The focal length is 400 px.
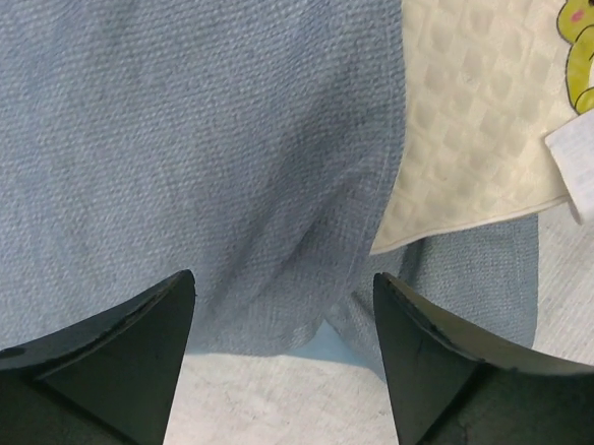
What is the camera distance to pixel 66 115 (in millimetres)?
174

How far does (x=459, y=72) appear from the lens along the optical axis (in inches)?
6.28

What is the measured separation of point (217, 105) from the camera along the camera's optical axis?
0.170 meters

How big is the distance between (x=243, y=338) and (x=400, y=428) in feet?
0.398

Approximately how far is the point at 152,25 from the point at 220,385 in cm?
23.7

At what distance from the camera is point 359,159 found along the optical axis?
165 mm

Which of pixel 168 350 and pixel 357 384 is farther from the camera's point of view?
pixel 357 384

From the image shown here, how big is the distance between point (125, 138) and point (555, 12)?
0.591 ft

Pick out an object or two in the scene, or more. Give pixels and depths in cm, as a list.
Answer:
- pillowcase (179, 138): 17.3 cm
- white label (592, 164): 16.3 cm
- pillow (474, 118): 16.5 cm

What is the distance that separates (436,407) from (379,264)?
0.573ft

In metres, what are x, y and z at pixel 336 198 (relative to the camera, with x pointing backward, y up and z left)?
(-0.174, 0.010, -0.017)

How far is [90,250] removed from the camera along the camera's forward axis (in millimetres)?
187

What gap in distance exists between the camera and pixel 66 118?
0.174 metres

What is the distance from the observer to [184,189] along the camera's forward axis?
178 millimetres

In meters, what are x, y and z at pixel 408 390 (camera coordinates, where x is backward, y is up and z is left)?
(-0.102, -0.044, -0.029)

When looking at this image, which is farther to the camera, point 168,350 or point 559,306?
point 559,306

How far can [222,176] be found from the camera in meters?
0.176

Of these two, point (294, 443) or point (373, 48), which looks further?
point (294, 443)
